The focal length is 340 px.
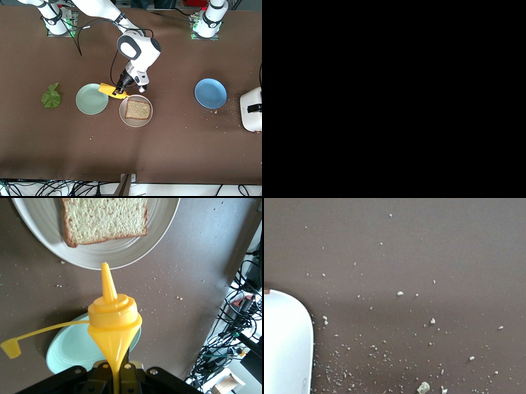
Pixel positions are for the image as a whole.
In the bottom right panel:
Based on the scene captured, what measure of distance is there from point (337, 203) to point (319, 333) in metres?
0.161

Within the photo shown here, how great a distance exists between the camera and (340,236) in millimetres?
423

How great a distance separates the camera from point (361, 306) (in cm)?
43.0

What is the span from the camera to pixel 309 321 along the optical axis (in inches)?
16.32

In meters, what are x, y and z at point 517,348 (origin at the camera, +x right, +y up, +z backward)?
(0.157, -0.068, -0.431)

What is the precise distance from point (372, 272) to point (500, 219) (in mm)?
164

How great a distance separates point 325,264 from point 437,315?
15.3 cm

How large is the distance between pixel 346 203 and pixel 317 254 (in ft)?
0.228

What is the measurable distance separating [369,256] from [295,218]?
0.100 metres

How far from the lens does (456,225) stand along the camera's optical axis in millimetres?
420

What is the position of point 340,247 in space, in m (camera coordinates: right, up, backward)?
(-0.066, 0.058, -0.424)

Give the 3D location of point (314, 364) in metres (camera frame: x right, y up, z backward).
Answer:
(-0.106, -0.090, -0.437)

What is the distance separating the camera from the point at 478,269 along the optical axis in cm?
42.4

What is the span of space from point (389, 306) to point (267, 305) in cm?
15.0

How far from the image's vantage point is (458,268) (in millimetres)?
424

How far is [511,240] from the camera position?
0.420 meters

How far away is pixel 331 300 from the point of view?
1.409 ft

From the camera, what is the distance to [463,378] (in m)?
0.436
